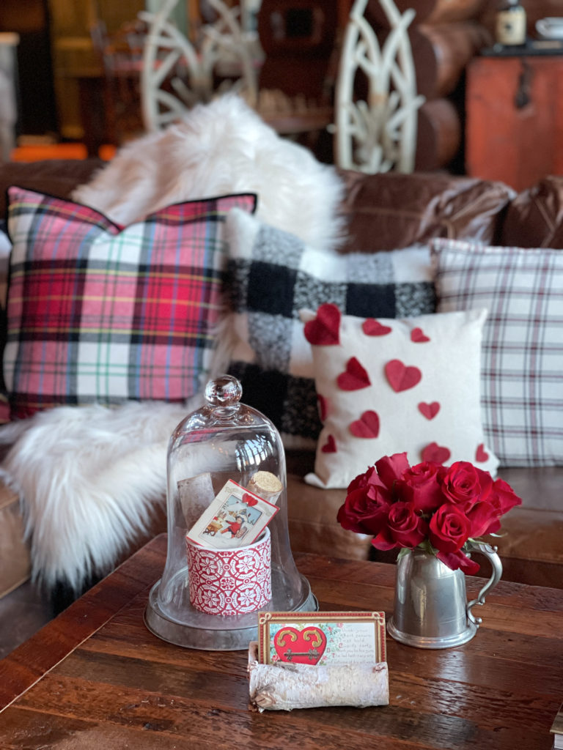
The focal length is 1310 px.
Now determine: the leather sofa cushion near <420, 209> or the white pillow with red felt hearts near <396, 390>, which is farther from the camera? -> The leather sofa cushion.
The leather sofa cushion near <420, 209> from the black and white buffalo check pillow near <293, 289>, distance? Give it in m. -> 0.37m.
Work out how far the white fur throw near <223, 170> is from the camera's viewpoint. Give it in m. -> 2.76m.
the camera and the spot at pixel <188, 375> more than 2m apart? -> Yes.
